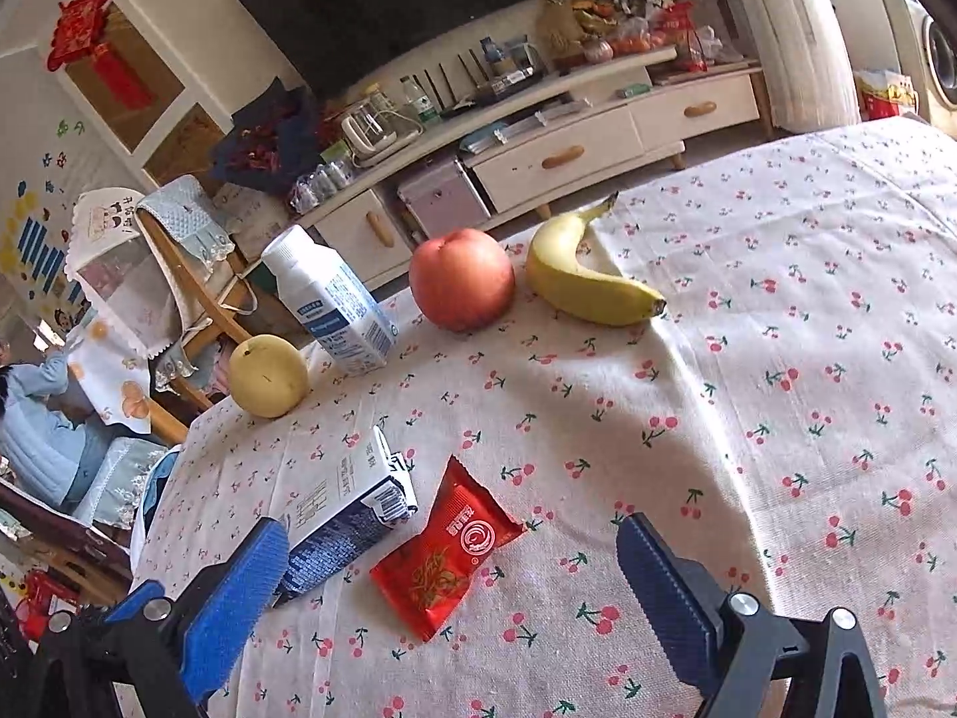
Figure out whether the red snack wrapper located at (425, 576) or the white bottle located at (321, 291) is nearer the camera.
The red snack wrapper

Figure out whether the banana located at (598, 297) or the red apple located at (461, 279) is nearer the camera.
The banana

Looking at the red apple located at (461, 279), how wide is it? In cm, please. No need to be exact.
8cm

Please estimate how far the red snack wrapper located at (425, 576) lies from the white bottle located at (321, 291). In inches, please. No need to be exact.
8in

